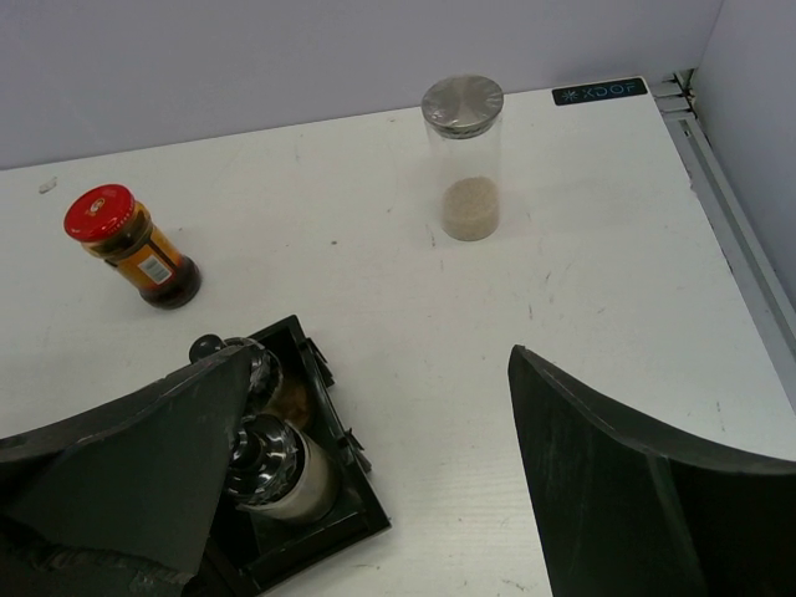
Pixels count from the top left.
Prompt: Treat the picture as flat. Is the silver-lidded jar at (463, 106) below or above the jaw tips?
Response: Above

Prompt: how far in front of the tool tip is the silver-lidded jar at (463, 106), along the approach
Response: 300 mm

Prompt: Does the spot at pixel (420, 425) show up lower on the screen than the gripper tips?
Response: Yes

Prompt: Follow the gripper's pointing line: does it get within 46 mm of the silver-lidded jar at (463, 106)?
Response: No

